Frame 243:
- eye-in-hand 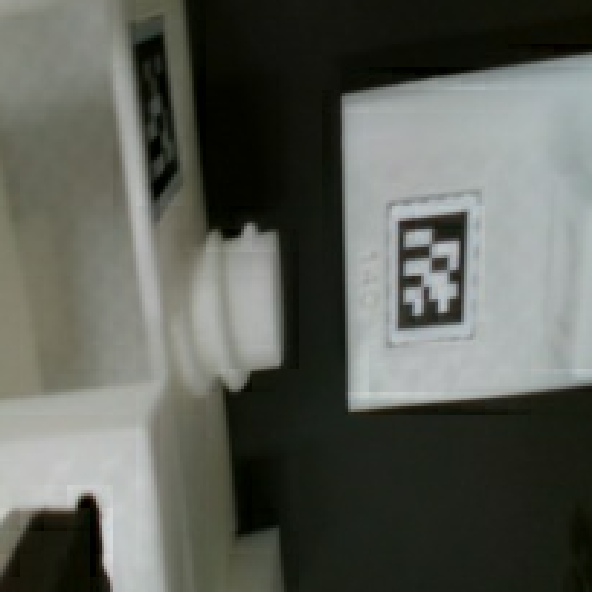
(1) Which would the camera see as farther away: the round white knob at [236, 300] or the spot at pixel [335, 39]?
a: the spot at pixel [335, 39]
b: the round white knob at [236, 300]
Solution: a
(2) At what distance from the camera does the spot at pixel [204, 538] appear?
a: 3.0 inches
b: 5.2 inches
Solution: b
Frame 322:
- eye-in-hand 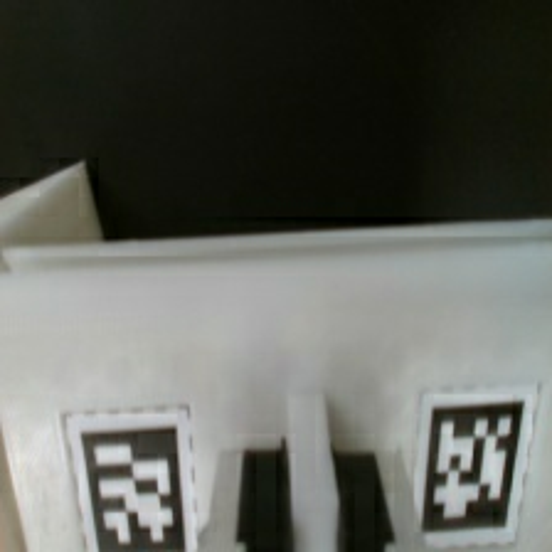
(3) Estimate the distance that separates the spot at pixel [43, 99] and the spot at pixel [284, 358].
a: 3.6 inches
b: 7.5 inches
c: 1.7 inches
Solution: a
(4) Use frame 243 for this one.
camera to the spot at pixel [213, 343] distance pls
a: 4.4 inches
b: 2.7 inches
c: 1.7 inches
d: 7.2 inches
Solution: a
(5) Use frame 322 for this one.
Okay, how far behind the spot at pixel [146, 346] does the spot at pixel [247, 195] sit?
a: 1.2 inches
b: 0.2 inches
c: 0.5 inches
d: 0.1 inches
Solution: a
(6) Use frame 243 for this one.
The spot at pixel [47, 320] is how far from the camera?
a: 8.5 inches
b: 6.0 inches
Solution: b
